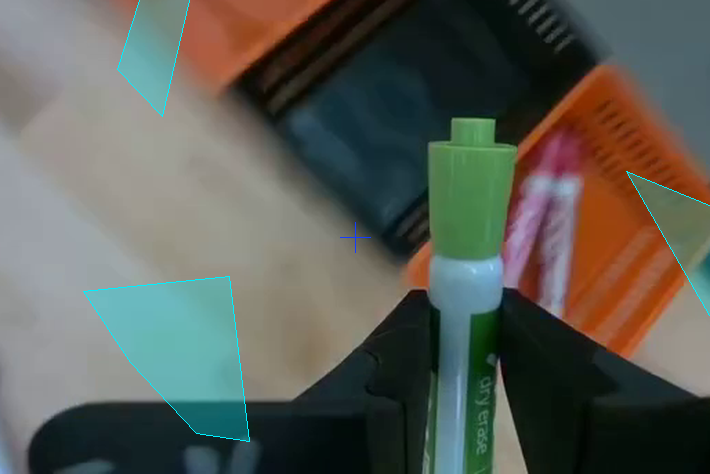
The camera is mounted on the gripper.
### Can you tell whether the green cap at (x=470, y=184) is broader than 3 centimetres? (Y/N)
N.

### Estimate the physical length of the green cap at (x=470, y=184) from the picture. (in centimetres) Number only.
2.8

